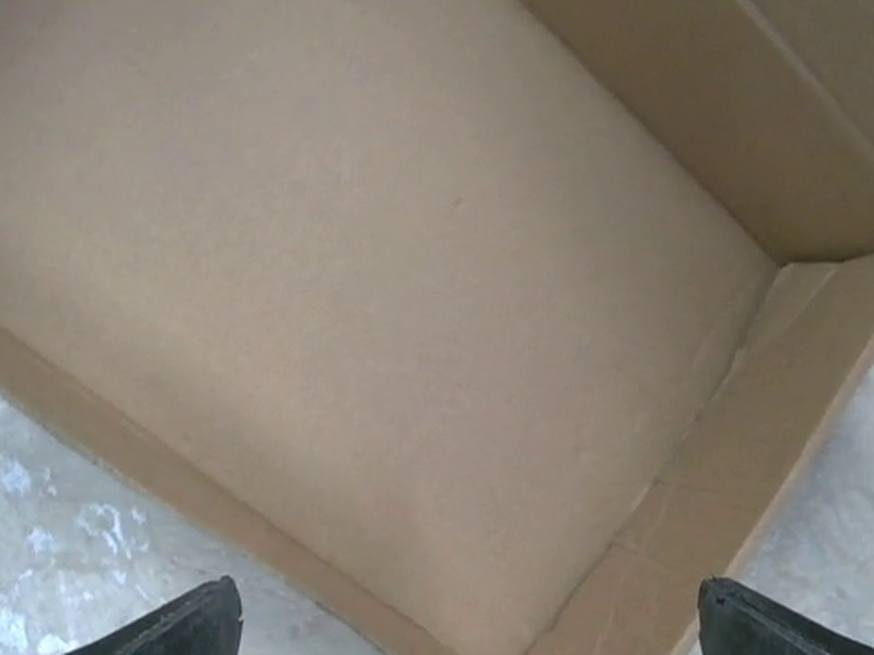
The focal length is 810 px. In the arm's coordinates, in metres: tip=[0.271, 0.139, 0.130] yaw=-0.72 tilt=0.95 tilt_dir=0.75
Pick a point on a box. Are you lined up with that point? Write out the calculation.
Box: pixel (446, 288)
Going straight down, the gripper lands at: (423, 560)
Error right in the picture ≈ 0.007 m
Error up in the picture ≈ 0.092 m
Picture right, in the arm's axes = (cos(yaw), sin(yaw)) = (cos(-0.72), sin(-0.72)) = (0.752, -0.659)
Picture up, in the arm's axes = (-sin(yaw), cos(yaw)) = (0.659, 0.752)
Move = error right × picture right + error up × picture up = 0.007 × (0.752, -0.659) + 0.092 × (0.659, 0.752) = (0.066, 0.065) m
Goal = tip + move = (0.271, 0.139) + (0.066, 0.065) = (0.337, 0.204) m
Distance to move = √(0.066² + 0.065²) = 0.093 m
Lined up (within 0.02 m)? 0.093 ≥ 0.02, so no
